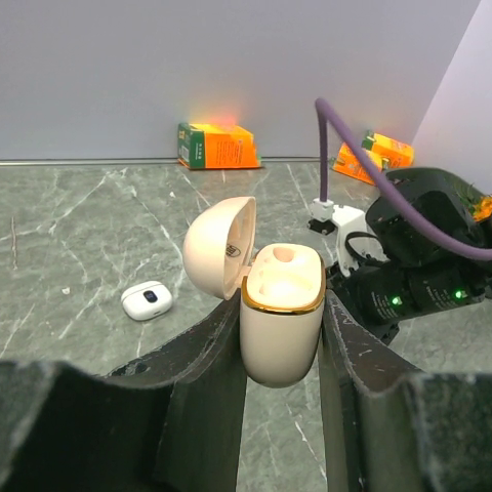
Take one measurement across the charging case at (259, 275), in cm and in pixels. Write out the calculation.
Physical span: about 5.3 cm
Edges: (216, 203), (312, 361)
Span in the image = sqrt((312 - 216)^2 + (361 - 203)^2) = 185 px
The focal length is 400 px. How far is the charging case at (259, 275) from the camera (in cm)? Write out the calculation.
Depth = focal length * physical span / span in the image = 400 * 5.3 / 185 = 11.5 cm
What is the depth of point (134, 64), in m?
0.636
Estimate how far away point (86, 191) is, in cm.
61.0
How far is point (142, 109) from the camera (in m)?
0.691
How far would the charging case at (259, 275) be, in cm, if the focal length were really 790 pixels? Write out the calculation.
Depth = focal length * physical span / span in the image = 790 * 5.3 / 185 = 22.6 cm
